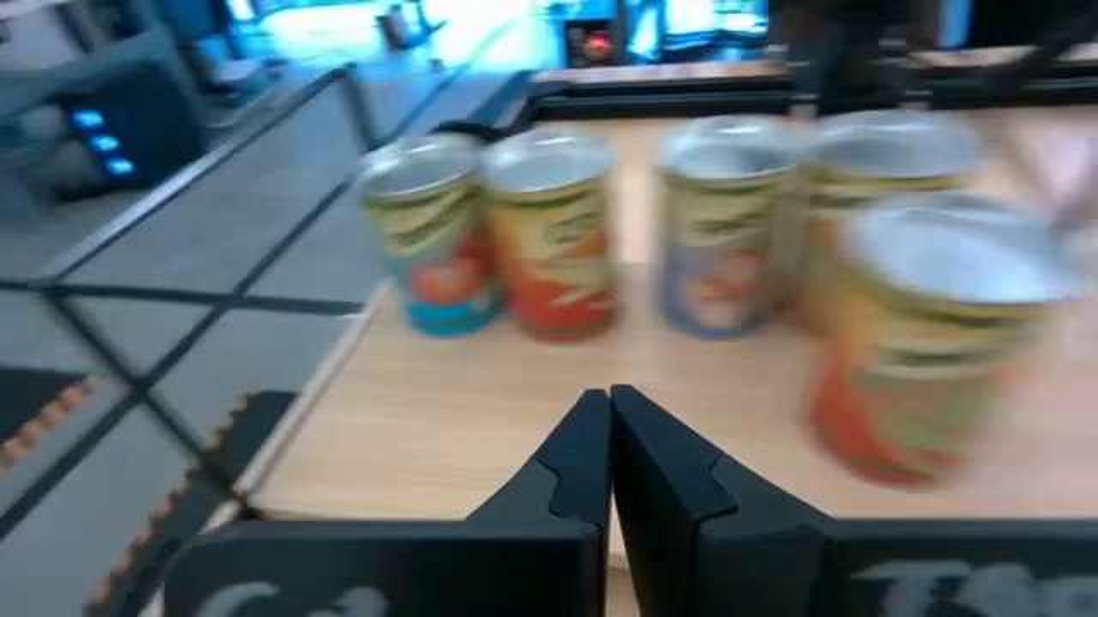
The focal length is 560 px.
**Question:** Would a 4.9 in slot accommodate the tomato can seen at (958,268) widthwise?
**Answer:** yes

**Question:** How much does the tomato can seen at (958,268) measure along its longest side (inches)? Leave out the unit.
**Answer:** 4.5

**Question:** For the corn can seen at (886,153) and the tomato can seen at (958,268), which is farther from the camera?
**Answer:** corn can

